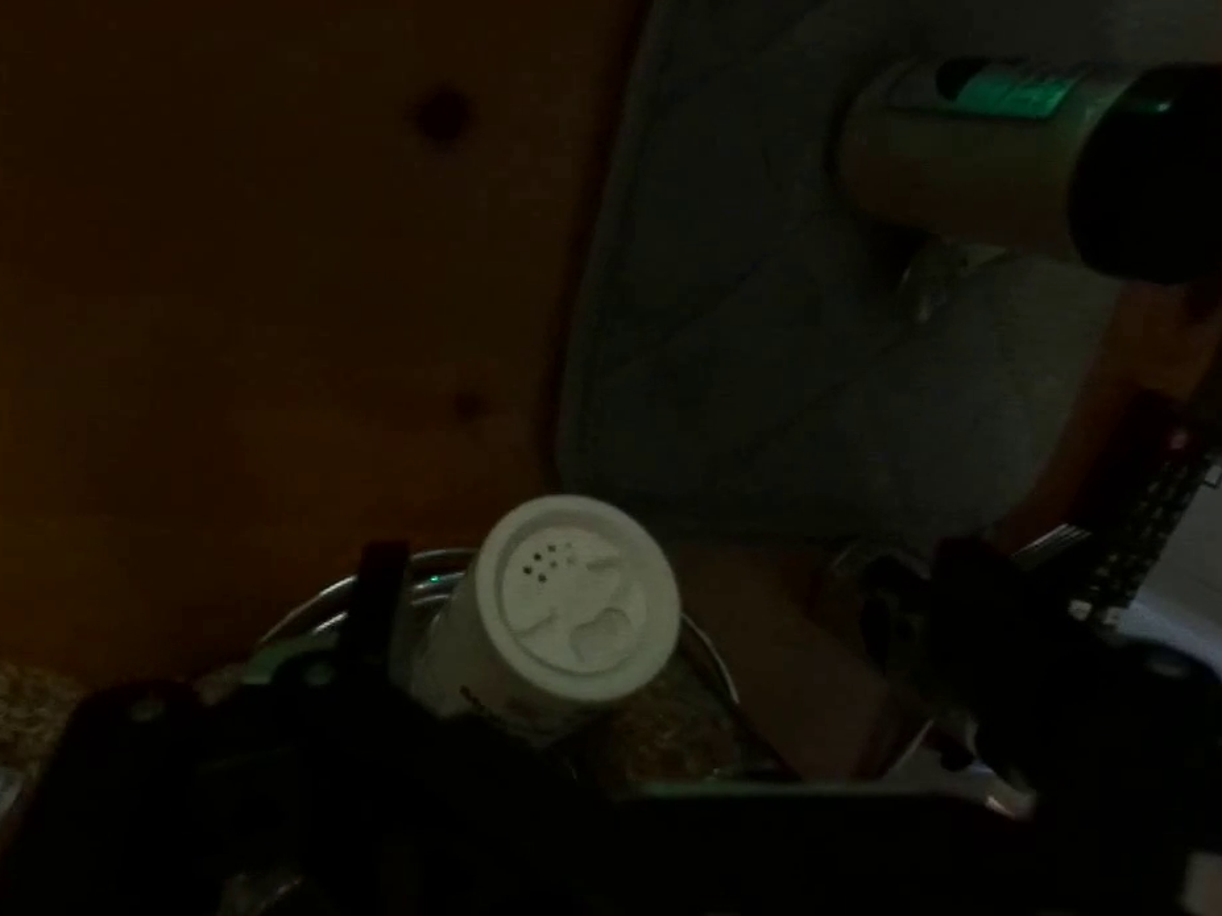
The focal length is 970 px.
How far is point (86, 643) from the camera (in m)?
0.252
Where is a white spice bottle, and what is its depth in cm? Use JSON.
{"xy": [555, 630], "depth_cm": 17.8}
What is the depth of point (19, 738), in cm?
21.8
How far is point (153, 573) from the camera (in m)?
0.251
